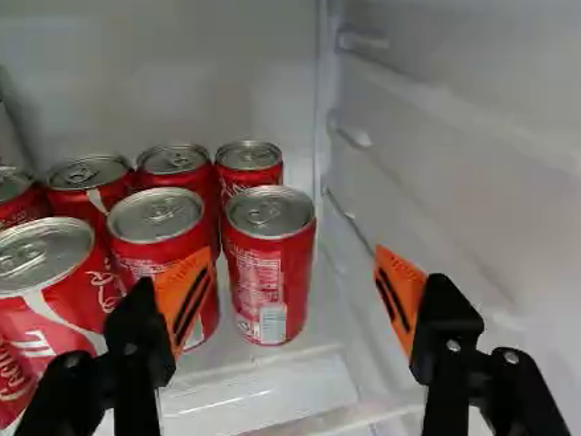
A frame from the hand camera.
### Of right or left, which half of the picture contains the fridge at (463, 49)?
right

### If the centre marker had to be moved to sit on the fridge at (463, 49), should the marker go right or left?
right

